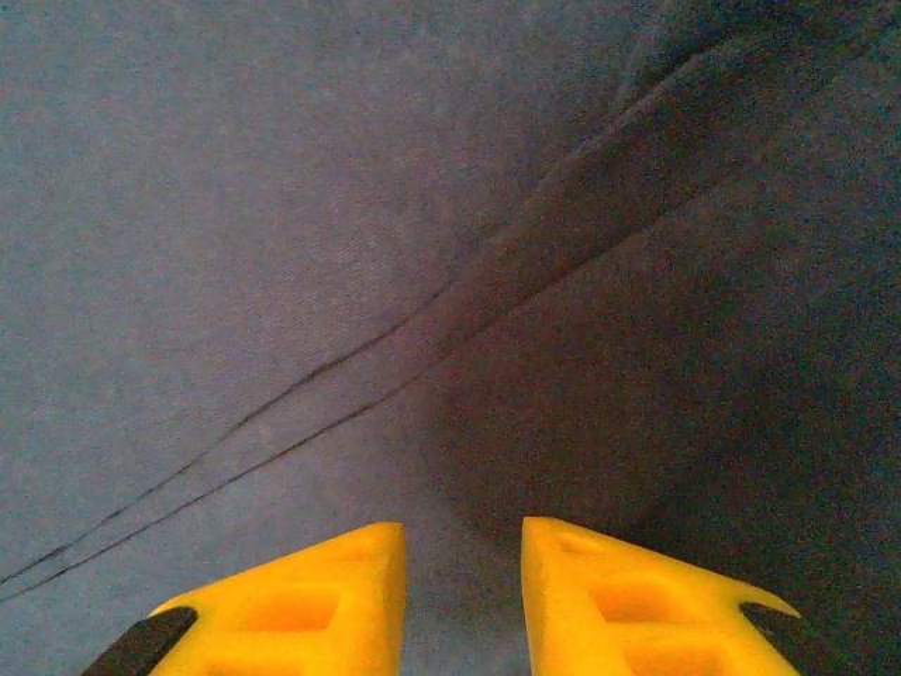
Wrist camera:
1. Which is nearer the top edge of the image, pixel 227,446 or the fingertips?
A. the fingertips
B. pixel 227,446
B
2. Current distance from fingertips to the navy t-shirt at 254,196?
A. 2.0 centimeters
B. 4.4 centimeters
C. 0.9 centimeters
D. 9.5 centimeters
D
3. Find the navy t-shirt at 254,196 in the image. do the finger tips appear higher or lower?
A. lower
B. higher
A
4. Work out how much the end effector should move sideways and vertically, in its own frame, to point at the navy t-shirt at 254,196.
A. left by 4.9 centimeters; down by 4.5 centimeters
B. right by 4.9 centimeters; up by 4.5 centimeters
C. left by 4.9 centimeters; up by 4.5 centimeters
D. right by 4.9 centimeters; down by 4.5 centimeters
C
